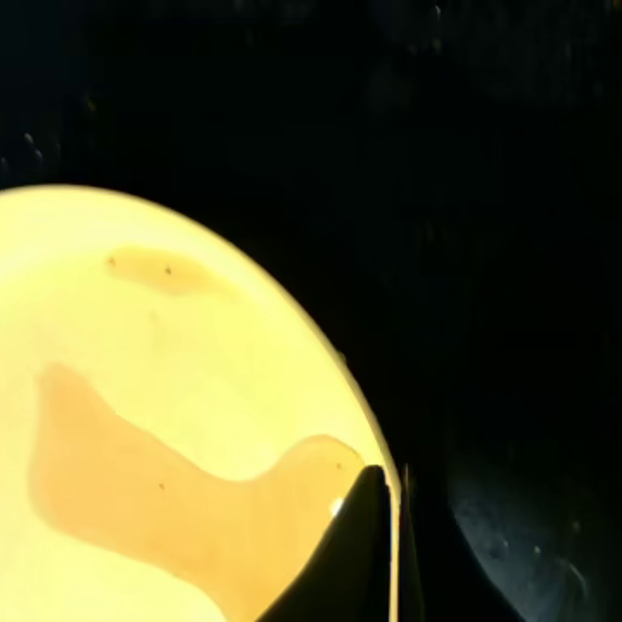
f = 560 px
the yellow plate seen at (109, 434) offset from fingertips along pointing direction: 5.8 cm
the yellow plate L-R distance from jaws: left: 8.0 cm
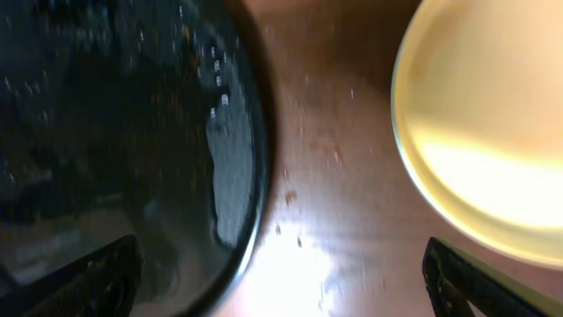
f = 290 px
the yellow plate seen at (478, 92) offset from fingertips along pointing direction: 10.3 cm
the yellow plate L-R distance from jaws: right: 12.1 cm
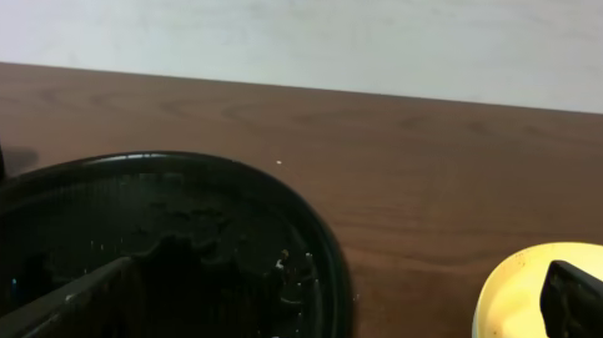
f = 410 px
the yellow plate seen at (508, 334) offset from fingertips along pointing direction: 11.7 cm
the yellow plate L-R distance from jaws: right: 11.1 cm
